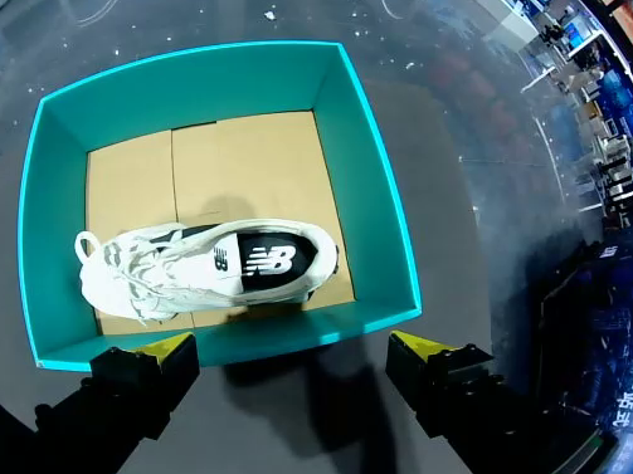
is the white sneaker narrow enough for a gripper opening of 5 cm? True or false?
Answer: False.
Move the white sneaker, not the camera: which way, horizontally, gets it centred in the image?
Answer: Right.
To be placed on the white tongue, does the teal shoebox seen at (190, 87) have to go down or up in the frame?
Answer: Down.
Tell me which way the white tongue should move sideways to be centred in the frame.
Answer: Right.
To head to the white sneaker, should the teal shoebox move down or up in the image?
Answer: Down.
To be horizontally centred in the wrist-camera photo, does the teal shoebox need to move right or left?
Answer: Right.
